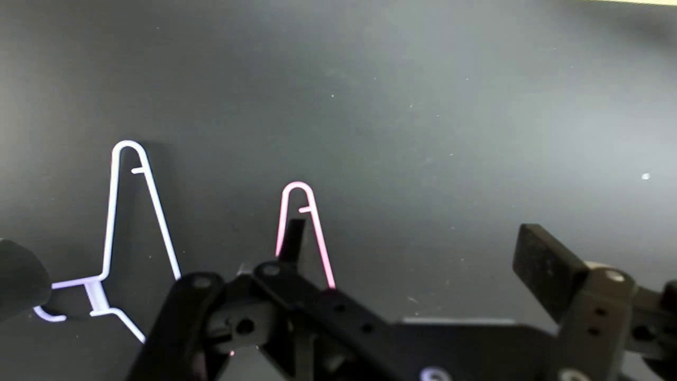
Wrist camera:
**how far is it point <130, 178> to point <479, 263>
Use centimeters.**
48.0 centimeters

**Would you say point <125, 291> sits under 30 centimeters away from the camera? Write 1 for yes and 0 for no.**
0

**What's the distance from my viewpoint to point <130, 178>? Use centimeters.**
49.4 centimeters

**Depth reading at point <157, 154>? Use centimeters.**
48.7 centimeters

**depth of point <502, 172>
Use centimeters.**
51.4 centimeters

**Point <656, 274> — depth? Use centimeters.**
55.8 centimeters

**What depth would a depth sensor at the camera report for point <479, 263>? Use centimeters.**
54.5 centimeters

